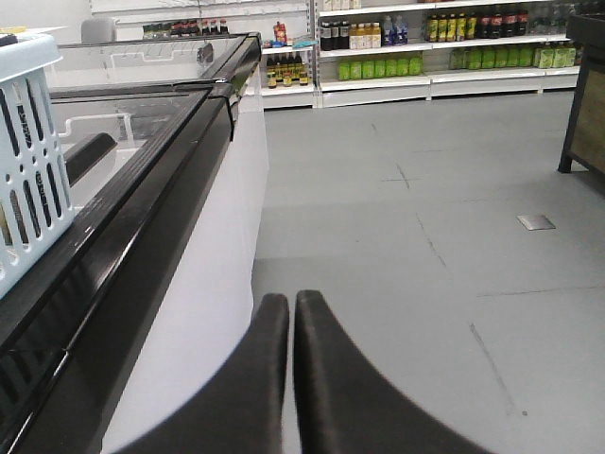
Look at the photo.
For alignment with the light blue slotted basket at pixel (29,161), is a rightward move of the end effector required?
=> no
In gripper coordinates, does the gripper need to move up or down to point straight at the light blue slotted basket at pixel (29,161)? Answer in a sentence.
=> In the gripper frame, the vertical direction toward the light blue slotted basket at pixel (29,161) is down.
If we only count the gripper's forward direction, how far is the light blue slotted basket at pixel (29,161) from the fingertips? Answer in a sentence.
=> The forward distance from the fingertips along the gripper's pointing direction to the light blue slotted basket at pixel (29,161) is 22.4 centimeters.
